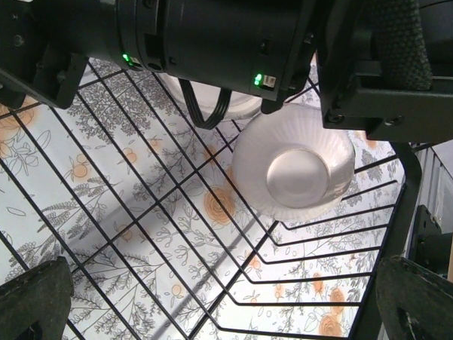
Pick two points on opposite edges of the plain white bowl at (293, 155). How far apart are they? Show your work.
True size ≈ 10.7 cm
Edges: (246, 125), (337, 202)
Size in the image = √((337 - 246)² + (202 - 125)²) = 119 px
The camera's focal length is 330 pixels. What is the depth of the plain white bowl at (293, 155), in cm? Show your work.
Distance = focal length × true size / size in the image = 330 × 10.7 / 119 = 29.7 cm
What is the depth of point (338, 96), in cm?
11.6
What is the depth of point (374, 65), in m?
0.11
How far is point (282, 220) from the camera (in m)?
0.31
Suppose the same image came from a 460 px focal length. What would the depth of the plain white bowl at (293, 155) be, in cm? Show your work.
Distance = focal length × true size / size in the image = 460 × 10.7 / 119 = 41.4 cm
